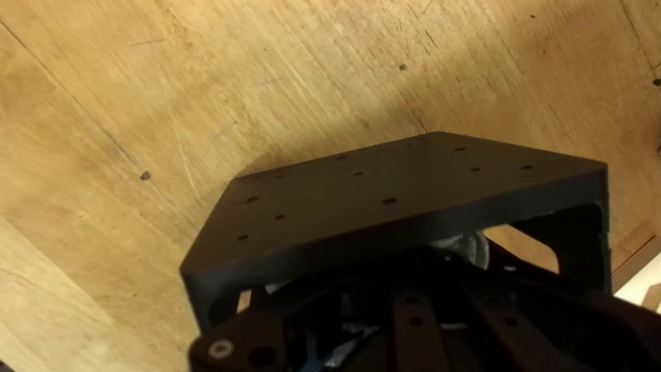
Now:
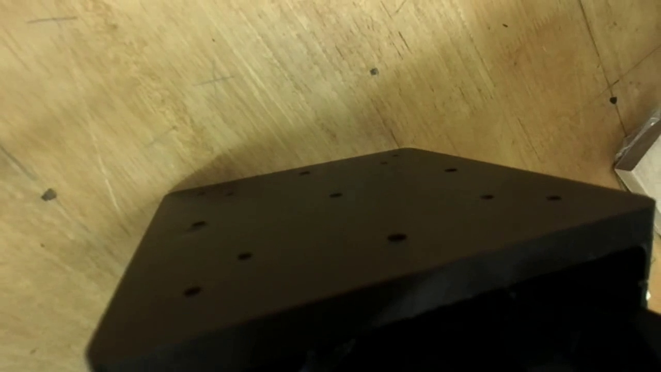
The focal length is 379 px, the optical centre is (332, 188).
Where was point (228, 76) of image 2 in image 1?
[277, 78]
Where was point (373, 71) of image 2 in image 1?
[401, 67]
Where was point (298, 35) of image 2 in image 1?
[335, 40]
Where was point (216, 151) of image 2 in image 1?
[268, 140]
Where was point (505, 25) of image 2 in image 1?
[532, 15]
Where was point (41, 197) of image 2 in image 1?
[140, 178]
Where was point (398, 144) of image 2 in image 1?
[426, 130]
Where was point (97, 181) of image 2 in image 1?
[179, 165]
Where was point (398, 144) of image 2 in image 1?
[426, 131]
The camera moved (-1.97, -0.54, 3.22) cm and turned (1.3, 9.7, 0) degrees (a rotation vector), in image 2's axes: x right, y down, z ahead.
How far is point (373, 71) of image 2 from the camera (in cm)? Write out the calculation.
Match in image 1: (401, 67)
Lens distortion: small
With the camera's turn undone = (401, 67) rotated by (-1.3, -9.7, 0) degrees = (336, 78)
Parallax in x = 336 - 373 = -37 px
Pixels from centre = 336 - 332 = 4 px
Depth = (focal length × move right - pixels from centre × move ahead) / parallax = (379 × (-1.97) - 4 × 3.22) / (-37) = (-746.63 - 12.88) / (-37) = -759.51 / (-37) = 20.5 cm
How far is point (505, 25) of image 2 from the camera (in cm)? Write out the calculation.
Match in image 1: (532, 15)
Lens distortion: small
With the camera's turn undone = (532, 15) rotated by (-1.3, -9.7, 0) degrees = (455, 37)
Parallax in x = 455 - 505 = -50 px
Pixels from centre = 455 - 332 = 123 px
Depth = (focal length × move right - pixels from centre × move ahead) / parallax = (379 × (-1.97) - 123 × 3.22) / (-50) = (-746.63 - 396.06) / (-50) = -1142.69 / (-50) = 22.9 cm
